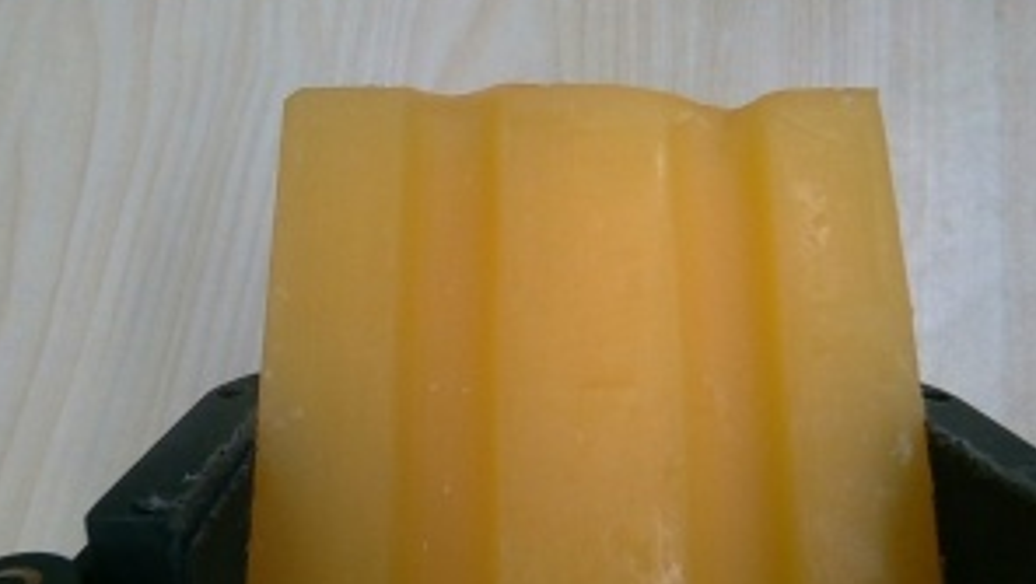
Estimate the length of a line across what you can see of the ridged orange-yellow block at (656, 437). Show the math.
Physical size ~ 6.6 cm
Edges: (260, 437), (922, 437)
Apparent size = 922 - 260 = 662 px
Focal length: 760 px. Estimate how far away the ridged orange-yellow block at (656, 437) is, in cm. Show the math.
Distance from the camera = focal length * physical size / apparent size = 760 * 6.6 / 662 = 7.6 cm
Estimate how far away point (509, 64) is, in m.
0.214
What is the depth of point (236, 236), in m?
0.208
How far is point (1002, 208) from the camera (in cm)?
19.5
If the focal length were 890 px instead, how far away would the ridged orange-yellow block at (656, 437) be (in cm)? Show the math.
Distance from the camera = focal length * physical size / apparent size = 890 * 6.6 / 662 = 8.9 cm
